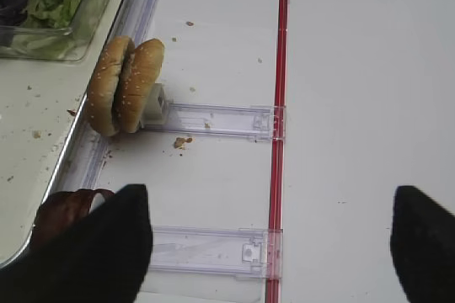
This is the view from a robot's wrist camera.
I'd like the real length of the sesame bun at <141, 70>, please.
roughly 3in

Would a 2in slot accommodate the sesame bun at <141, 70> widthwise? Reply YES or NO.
YES

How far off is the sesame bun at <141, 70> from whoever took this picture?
roughly 13in

